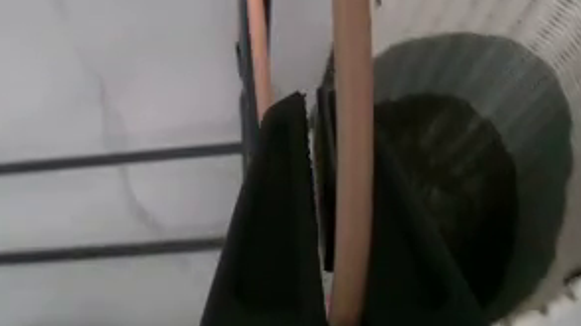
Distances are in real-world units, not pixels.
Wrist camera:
Point (516, 163) lies at a distance from point (510, 200) of about 56 mm.
Point (184, 216) lies at roughly 1050 mm from the camera.
The camera depth at point (423, 178) is 1046 mm.
The photo places point (117, 186) at a depth of 1053 mm.
The distance from the camera to point (0, 163) comes out to 1048 mm.
The 3D distance between point (184, 216) and point (117, 186) comes to 123 mm.
Measured in 3D, the distance from point (423, 178) to point (0, 163) is 701 mm.
The distance from the camera to point (516, 163) is 950 mm.
